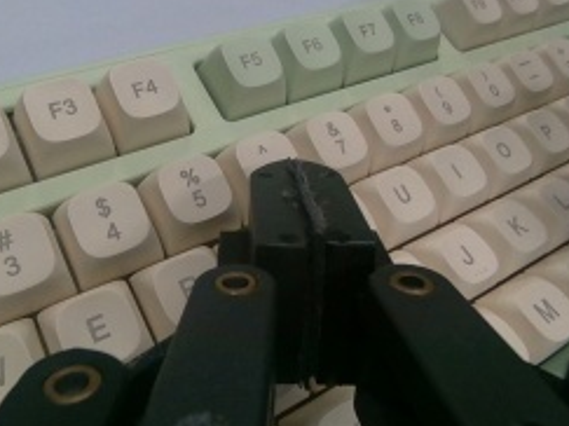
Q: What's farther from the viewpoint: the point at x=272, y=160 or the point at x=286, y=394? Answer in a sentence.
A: Comparing the point at x=286, y=394 and the point at x=272, y=160, the more distant object is the point at x=272, y=160.
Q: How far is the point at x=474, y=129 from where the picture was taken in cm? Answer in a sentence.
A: Along the camera's viewing axis, the point at x=474, y=129 is 14.6 cm out.
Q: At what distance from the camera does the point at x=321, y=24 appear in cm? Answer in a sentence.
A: Looking through the camera, the point at x=321, y=24 is about 13.5 cm away.
